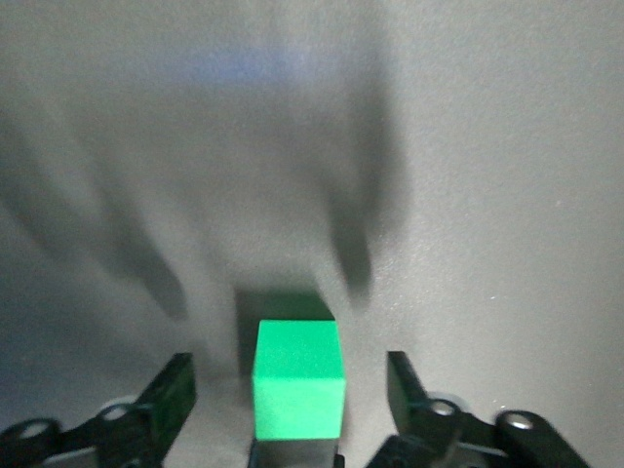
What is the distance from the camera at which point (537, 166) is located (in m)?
0.139

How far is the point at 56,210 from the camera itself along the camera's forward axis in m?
0.142

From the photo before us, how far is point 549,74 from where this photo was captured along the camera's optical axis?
0.407 feet

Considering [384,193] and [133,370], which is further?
[133,370]

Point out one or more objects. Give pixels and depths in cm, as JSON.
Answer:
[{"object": "green cube", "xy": [298, 379], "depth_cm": 13.1}]

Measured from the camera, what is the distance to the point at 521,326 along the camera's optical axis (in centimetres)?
17.5

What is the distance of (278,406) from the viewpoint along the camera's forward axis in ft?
0.442

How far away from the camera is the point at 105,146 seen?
0.131 metres

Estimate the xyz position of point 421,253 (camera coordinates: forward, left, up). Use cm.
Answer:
(15.5, -4.4, -0.6)

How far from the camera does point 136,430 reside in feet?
0.330

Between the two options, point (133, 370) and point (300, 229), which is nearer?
point (300, 229)

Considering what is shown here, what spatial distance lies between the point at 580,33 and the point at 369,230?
0.093m

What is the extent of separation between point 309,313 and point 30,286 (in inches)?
4.66

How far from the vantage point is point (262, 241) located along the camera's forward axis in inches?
5.92

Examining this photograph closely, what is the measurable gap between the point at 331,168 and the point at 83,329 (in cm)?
13.2

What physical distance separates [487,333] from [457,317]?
0.75 inches

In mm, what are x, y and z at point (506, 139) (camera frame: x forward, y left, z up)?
(134, -68, 35)
